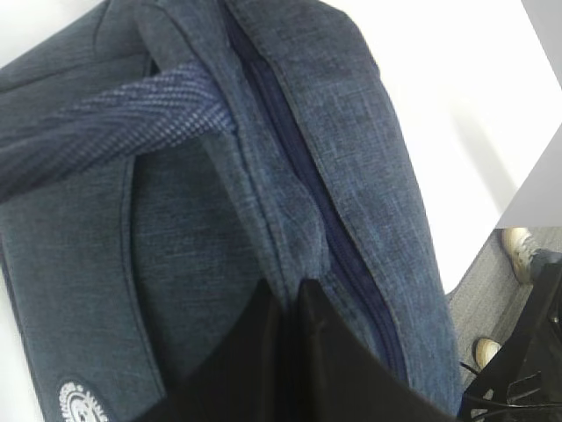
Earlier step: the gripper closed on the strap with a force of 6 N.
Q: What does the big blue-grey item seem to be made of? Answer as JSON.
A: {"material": "fabric"}
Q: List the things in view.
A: A blue-grey fabric bag with a zipper, a white surface, a dark gripper, the floor, two light-coloured shoe-like items and a black object with cables.
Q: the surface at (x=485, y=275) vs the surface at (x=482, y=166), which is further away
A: surface at (x=485, y=275)
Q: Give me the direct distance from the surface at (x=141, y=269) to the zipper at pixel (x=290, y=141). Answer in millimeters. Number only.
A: 64
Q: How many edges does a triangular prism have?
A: Nine edges
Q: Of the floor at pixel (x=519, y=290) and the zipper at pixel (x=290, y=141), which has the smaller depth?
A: zipper
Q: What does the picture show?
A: A close-up of a dark blue-grey fabric item, apparently a bag with a zipper, on a white surface, with a dark gripper at the bottom edge.
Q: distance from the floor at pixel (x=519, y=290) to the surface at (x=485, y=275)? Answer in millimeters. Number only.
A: 212
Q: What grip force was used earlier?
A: 6 N
